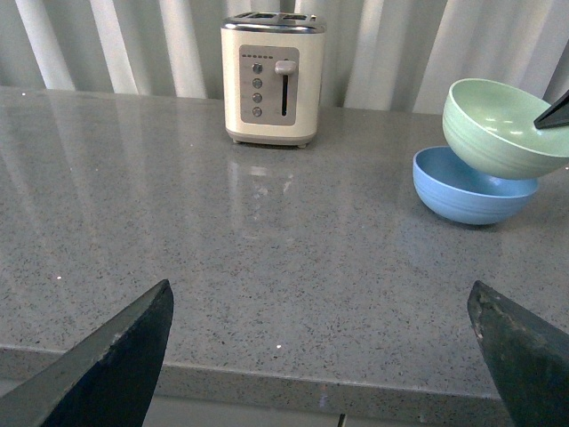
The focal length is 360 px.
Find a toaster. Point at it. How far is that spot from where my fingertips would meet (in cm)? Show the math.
Where the fingertips would meet: at (315, 293), depth ≈ 10.2 cm
Toaster: at (270, 80), depth ≈ 50.1 cm
Forward = object depth - fingertip depth = 50.1 - 10.2 = 39.9 cm
Right of the fingertips ≈ -2.8 cm
Down from the fingertips ≈ -21.7 cm
Straight-line distance = sqrt(forward^2 + right^2 + down^2) = sqrt(39.9^2 + (-2.8)^2 + (-21.7)^2) = 45.5 cm
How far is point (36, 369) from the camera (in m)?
0.253
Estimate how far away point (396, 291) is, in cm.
30.9
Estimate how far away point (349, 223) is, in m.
0.397
